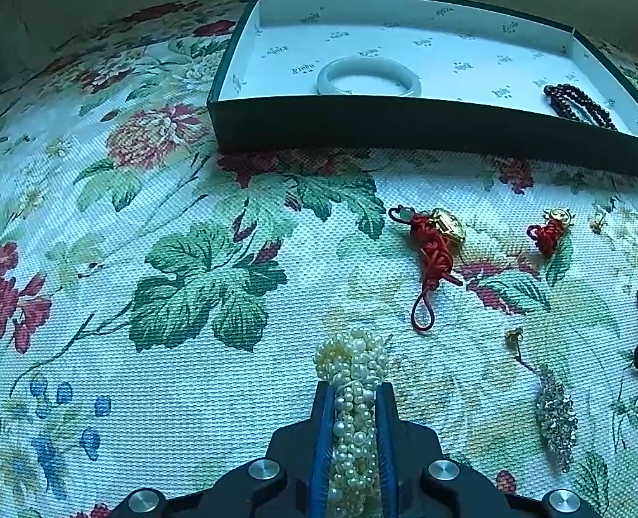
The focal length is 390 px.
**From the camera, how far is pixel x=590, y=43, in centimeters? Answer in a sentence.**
Pixel x=590, y=43 is at a depth of 27.8 cm.

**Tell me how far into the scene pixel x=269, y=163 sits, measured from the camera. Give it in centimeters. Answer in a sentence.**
The distance between the lens and pixel x=269, y=163 is 20.6 cm.

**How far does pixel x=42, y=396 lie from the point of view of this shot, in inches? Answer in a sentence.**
From the viewpoint of this photo, pixel x=42, y=396 is 5.3 in away.

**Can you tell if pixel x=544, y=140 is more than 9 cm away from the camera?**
yes

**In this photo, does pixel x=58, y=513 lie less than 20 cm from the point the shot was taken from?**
yes

